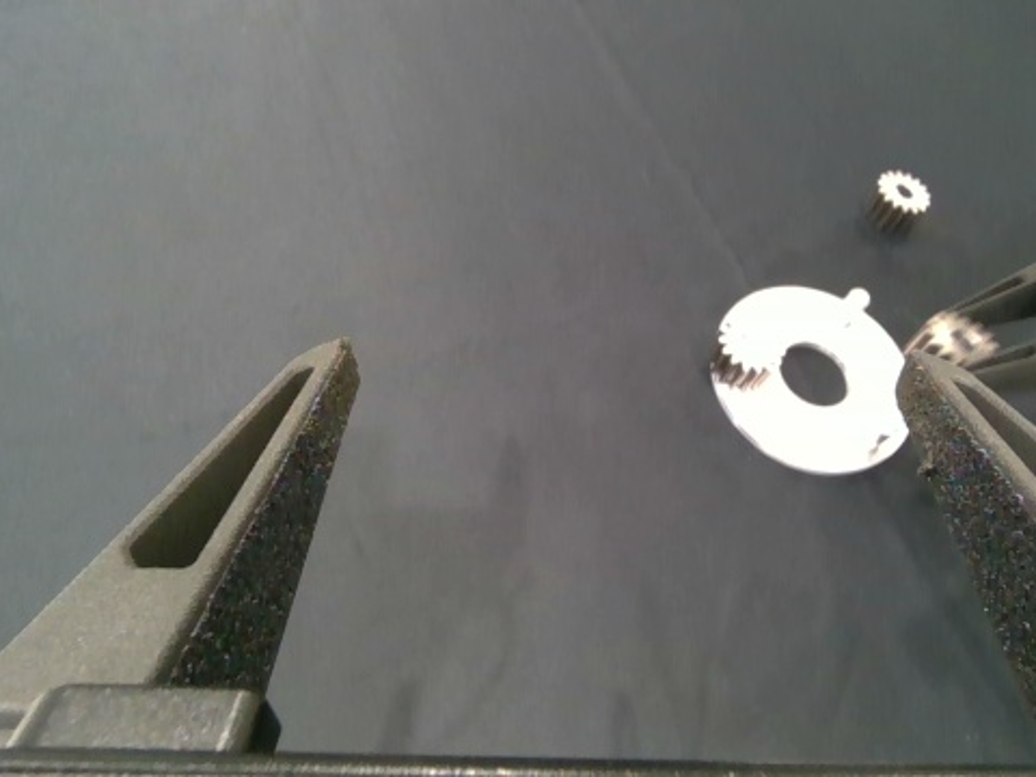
> Does the gear near (x=903, y=195) measure wider than 2.8 centimeters across?
yes
> distance from the white disc near (x=832, y=441) to the gear near (x=903, y=195) (cm)?
approx 23.7 centimeters
> I want to know how far the gear near (x=903, y=195) is from the camera. [cm]
Roughly 55.0 centimeters.
